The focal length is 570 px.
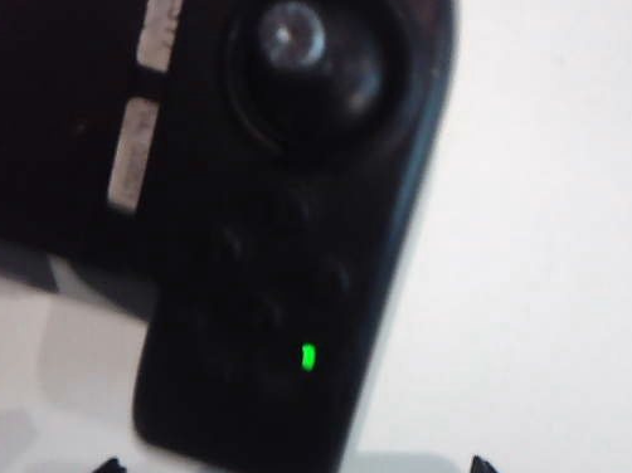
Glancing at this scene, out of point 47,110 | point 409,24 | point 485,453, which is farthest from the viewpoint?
point 485,453

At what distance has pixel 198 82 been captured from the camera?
0.315 feet

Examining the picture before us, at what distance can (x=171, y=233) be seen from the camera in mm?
99

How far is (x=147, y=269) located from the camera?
0.332 feet

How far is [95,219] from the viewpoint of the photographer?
10.9cm

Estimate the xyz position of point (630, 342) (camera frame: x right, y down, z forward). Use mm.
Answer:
(71, 24, 124)

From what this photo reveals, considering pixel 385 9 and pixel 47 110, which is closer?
pixel 385 9

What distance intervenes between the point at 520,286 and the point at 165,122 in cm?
8.3

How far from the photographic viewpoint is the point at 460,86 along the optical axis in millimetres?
123

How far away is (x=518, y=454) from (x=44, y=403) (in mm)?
125

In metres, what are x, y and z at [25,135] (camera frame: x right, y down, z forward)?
(-0.053, -0.018, 0.110)

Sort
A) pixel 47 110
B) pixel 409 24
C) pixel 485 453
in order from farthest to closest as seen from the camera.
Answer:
pixel 485 453, pixel 47 110, pixel 409 24

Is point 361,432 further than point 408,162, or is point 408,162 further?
point 361,432

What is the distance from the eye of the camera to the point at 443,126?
0.410 feet

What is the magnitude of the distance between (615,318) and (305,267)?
7.8cm

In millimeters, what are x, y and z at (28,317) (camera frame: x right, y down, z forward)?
(-74, 21, 154)

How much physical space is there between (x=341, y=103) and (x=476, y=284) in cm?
6.3

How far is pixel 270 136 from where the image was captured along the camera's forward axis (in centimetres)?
9.2

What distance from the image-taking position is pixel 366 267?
89mm

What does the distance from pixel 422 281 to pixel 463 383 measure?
0.027m

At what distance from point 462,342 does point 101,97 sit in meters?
0.092

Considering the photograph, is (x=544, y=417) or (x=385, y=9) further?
(x=544, y=417)

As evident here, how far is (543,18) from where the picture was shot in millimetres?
117
